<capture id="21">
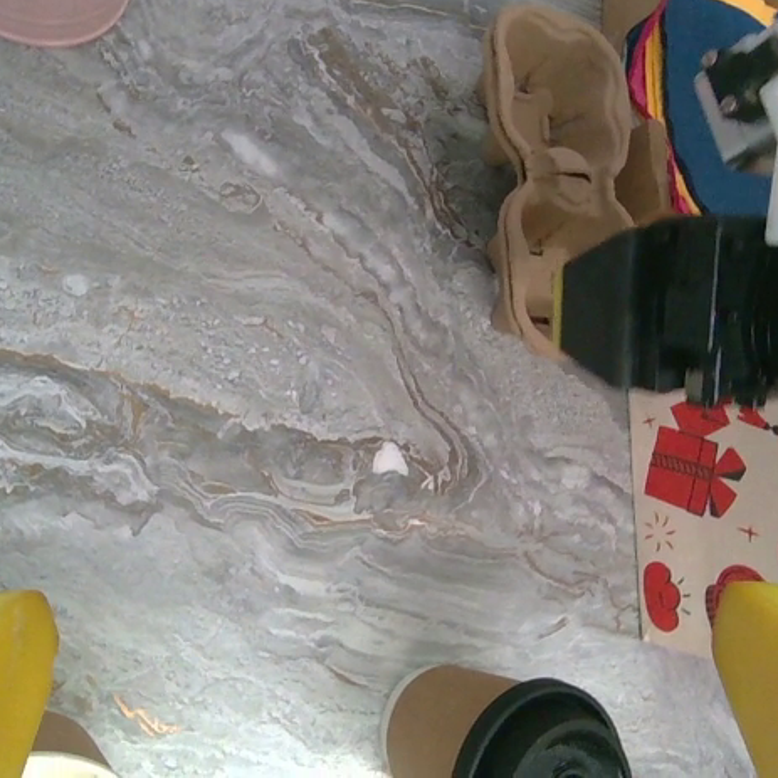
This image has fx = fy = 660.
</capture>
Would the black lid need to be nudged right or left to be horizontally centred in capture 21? left
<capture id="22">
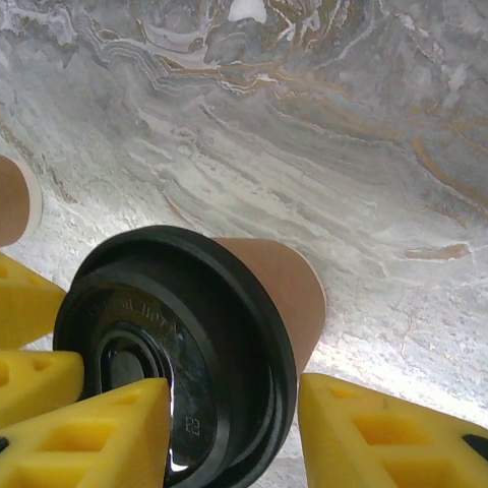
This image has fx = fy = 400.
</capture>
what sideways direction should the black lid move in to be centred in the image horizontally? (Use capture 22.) right
